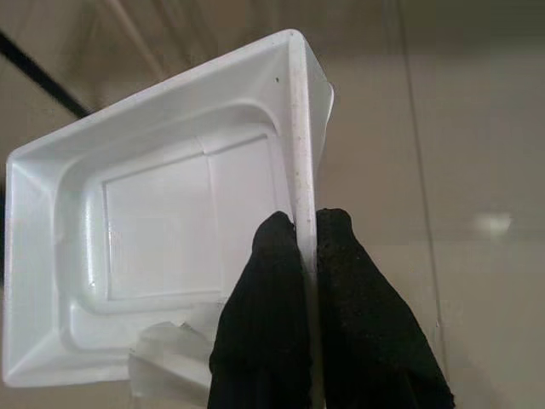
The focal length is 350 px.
Prompt: Which has more distance from the camera: point (x=386, y=296) or the white foam tray at (x=163, y=231)?
Response: The white foam tray at (x=163, y=231).

Prompt: Is point (x=30, y=204) farther from the camera than point (x=216, y=223)?
Response: Yes.

Prompt: I need to know: is point (x=281, y=75) nearer the camera than point (x=124, y=130) is?
Response: Yes.

Prompt: How far away does point (x=396, y=53) sit from the point where this was shot (centimetres)?
Response: 82.3 centimetres.

Prompt: i need the depth for point (x=197, y=137)
Report lengths in centimetres.
Response: 15.7 centimetres.

